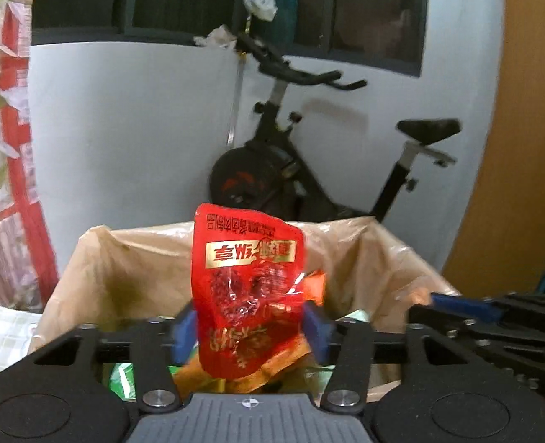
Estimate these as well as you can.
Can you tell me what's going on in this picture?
A black gripper holds a shiny red packet over an open cardboard box with other colourful packets inside, with an exercise bike against the wall behind.
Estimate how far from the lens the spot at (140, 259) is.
0.9 feet
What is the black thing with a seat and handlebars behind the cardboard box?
An exercise bike
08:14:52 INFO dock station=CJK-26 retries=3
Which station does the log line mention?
The log line mentions station CJK-26.
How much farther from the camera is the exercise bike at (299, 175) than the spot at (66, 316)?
3.7 feet
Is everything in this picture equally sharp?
No, the dark gripper parts close to the camera are blurry, while the red packet is clearer.
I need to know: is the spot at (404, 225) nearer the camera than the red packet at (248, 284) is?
No
